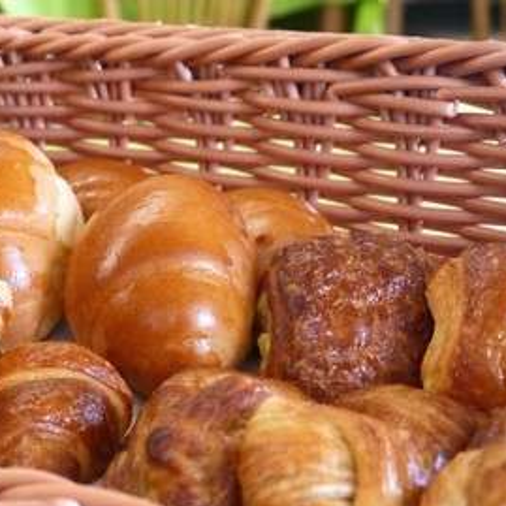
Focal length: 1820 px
Q: Give the depth of the dark crusted pastry at x=192, y=441 relative to the camera.
A: 61.6 cm.
